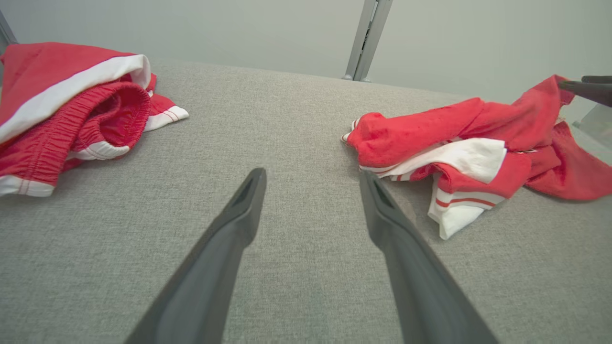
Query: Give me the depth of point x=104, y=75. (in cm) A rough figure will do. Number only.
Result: 20
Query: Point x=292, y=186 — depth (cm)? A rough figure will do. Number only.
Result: 21
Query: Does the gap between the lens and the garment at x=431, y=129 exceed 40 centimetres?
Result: no
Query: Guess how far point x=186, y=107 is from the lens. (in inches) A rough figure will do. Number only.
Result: 10
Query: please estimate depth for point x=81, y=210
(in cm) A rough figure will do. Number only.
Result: 16
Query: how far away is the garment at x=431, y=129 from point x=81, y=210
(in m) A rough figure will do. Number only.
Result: 0.28
